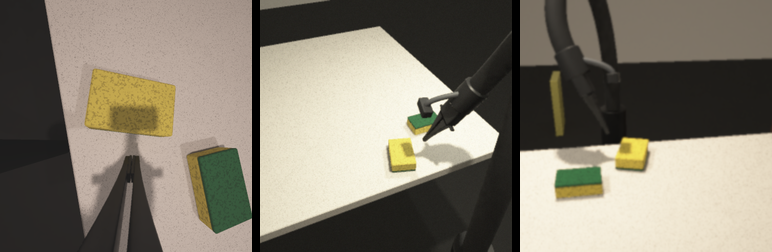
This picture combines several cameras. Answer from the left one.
Tool tip moves 1 inch along its heading. Still short of the sponge seen at (x=129, y=104) afterwards?
Yes

Tell me whether the hand should shift up or down, as the wrist camera sees it, to point at the sponge seen at (x=129, y=104).
Up

